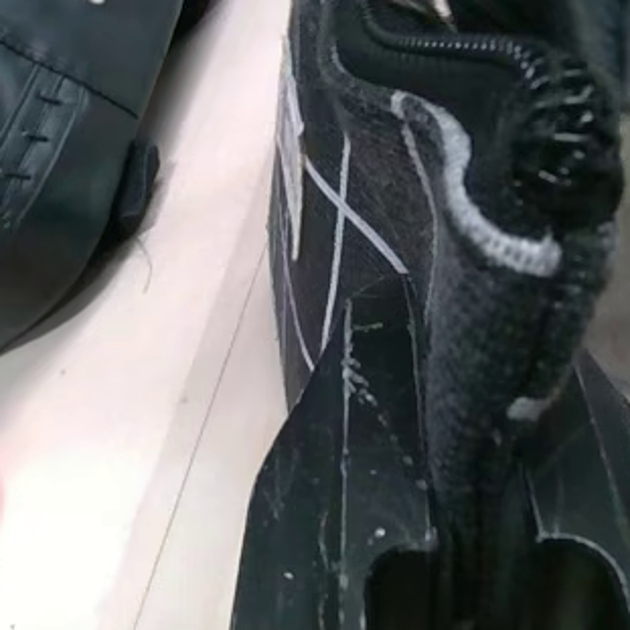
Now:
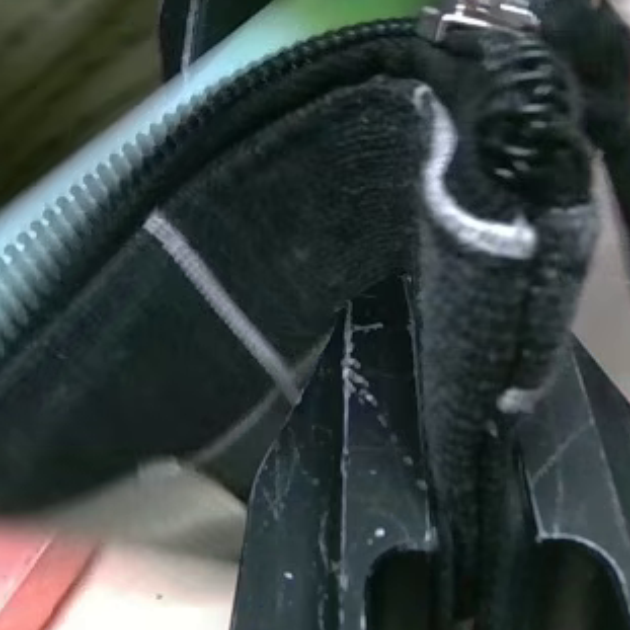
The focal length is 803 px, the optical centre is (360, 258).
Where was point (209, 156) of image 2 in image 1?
moved
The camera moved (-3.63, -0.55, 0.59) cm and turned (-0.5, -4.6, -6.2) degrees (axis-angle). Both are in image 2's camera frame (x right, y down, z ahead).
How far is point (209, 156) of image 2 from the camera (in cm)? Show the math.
Match in image 1: it moved, so can't triangulate
Estimated depth ~ 7.4 cm
